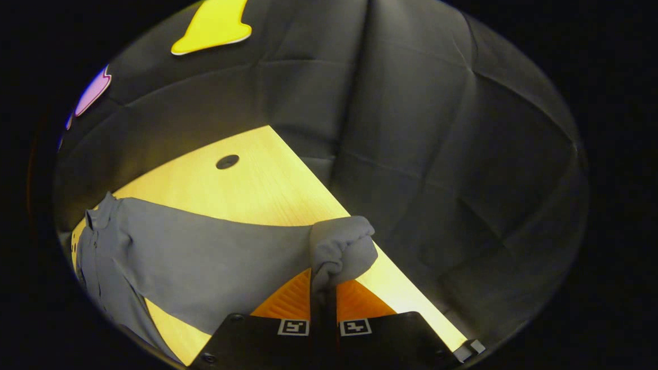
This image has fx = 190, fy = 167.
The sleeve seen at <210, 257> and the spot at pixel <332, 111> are 0.51 m apart.
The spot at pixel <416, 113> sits 0.38 m from the camera.
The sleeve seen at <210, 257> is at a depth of 0.16 m.
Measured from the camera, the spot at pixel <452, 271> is 0.47 m away.
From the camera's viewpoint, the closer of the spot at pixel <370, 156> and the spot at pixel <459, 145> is the spot at pixel <459, 145>.
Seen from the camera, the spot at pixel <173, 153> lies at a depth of 0.35 m.
